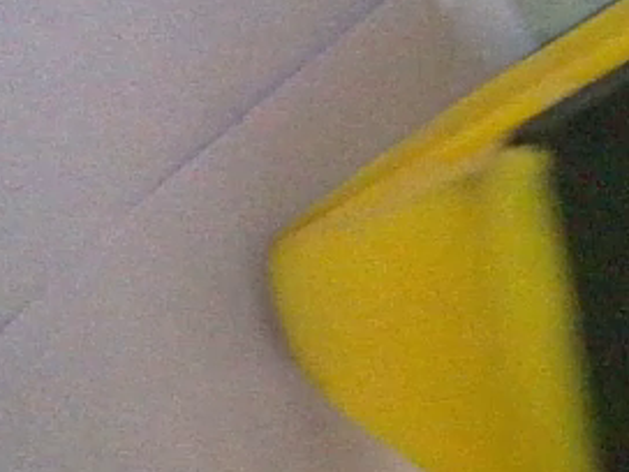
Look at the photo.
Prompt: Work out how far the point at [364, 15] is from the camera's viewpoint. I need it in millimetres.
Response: 98 millimetres from the camera.

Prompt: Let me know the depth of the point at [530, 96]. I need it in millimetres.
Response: Looks like 76 millimetres.

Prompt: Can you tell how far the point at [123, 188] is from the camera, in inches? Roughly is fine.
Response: About 3 inches from the camera.

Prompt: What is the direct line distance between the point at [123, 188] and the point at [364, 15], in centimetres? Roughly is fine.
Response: Estimated: 3 centimetres.

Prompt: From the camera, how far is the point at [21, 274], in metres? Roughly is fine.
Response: It's roughly 0.09 metres from the lens.

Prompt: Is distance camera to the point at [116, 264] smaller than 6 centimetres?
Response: no

